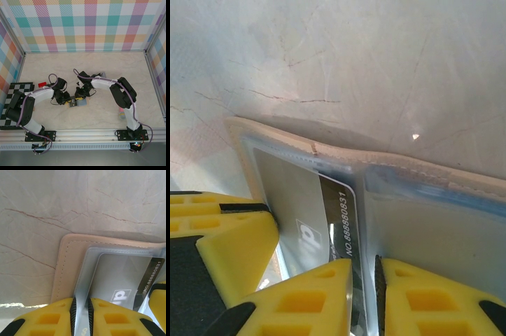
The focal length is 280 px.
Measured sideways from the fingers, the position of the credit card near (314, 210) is 0.018 meters left.
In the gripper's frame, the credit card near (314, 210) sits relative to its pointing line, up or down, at 0.015 meters up.
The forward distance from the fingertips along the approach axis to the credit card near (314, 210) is 0.015 meters.
